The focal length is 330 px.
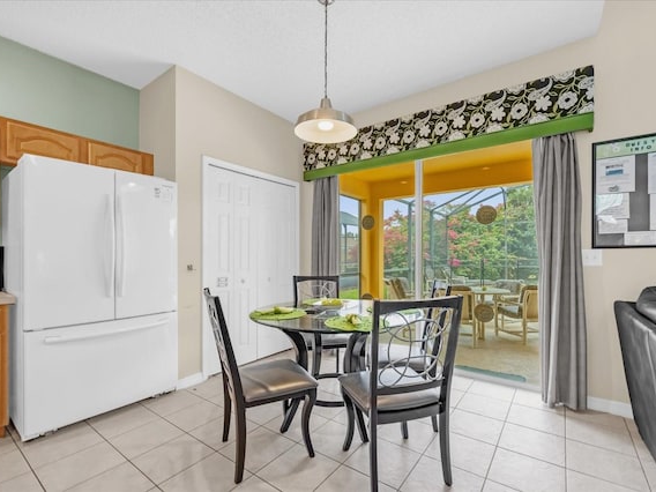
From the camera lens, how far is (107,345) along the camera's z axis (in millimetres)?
2482

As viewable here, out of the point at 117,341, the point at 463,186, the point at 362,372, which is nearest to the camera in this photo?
the point at 362,372

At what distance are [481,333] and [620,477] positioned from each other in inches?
65.6

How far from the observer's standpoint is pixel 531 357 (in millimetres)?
3095

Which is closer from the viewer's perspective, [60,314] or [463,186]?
[60,314]

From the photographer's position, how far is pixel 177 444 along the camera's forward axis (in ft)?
6.99

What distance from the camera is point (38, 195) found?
86.9 inches

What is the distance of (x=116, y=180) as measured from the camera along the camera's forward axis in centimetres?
254

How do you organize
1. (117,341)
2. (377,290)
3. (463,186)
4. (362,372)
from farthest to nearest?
1. (377,290)
2. (463,186)
3. (117,341)
4. (362,372)

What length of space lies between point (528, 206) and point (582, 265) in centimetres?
67

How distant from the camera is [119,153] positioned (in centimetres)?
304

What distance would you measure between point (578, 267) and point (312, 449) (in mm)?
2368

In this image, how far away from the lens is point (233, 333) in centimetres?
355

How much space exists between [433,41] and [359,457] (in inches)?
121

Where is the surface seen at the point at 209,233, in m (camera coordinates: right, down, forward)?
(-1.19, -0.12, 3.32)

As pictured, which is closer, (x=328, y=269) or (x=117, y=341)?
(x=117, y=341)

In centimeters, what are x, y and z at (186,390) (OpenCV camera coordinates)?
(-127, 130, 298)

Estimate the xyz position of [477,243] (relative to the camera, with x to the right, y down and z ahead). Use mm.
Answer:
(1481, -29, 3214)

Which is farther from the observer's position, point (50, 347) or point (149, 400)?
point (149, 400)

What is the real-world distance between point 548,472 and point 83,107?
14.9ft

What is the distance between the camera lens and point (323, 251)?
4.17 m

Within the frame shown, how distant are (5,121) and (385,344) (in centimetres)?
350

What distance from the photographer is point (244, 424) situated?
1.75m
